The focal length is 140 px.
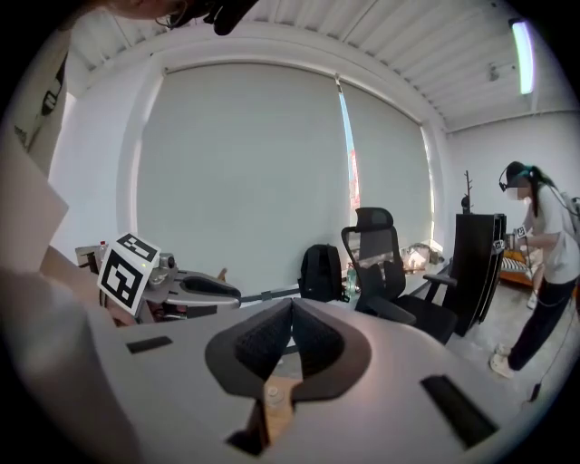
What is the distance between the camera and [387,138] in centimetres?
126.2

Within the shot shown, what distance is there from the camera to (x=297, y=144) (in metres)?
1.01

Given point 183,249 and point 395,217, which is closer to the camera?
point 183,249

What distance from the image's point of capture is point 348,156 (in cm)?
114.1

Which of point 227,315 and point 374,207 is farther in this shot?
point 374,207

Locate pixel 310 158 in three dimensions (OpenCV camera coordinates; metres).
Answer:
(0.159, -0.609, 1.052)

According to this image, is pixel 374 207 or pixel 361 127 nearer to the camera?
pixel 374 207

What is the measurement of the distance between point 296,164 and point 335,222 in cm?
59.4

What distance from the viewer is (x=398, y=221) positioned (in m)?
1.40

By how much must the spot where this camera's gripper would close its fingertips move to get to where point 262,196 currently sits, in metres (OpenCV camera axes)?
(-0.206, -0.315, 0.879)

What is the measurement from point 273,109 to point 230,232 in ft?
3.52

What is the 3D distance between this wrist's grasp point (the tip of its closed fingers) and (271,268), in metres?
1.00

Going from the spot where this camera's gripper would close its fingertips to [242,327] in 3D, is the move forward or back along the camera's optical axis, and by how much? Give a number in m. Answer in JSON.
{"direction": "back", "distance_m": 0.045}

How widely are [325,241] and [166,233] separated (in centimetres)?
128.1

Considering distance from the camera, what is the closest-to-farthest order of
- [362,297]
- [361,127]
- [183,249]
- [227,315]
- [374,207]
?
[227,315]
[362,297]
[183,249]
[374,207]
[361,127]

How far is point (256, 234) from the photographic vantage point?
1.00 meters

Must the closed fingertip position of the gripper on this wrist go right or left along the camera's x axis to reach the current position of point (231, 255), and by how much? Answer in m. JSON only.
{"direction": "left", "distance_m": 0.437}

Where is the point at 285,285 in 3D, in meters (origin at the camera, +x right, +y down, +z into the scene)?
(-0.052, 0.460, 1.112)

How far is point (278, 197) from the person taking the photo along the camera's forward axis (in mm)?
1020

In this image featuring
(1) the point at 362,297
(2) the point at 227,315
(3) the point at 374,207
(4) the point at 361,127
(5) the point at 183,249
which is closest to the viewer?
(2) the point at 227,315

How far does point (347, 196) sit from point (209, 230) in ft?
3.88

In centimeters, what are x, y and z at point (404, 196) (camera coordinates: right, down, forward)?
(142.3, -44.4, 140.5)

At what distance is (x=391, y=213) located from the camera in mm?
1350

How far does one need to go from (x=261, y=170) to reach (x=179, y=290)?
979 mm

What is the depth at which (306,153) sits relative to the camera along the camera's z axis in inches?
40.92

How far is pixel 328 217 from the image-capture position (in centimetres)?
115.4

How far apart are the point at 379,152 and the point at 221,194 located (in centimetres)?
161.8
